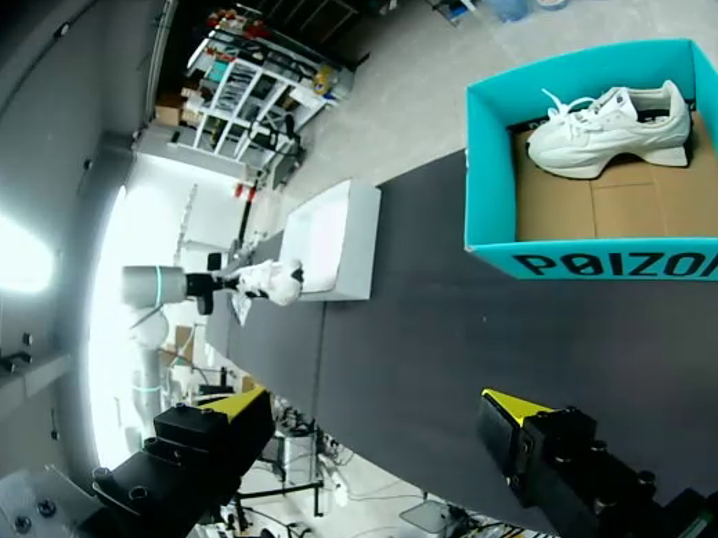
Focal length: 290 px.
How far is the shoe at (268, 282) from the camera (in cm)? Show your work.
Actual size ≈ 8.5 cm
Opposite edges: (268, 260), (268, 298)
Size in pixels = 298 - 260 = 38 px
Distance from the camera = focal length × actual size / size in pixels = 290 × 8.5 / 38 = 64.9 cm
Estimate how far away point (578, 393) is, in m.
0.33
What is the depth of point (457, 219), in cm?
54.6
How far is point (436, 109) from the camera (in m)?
1.74
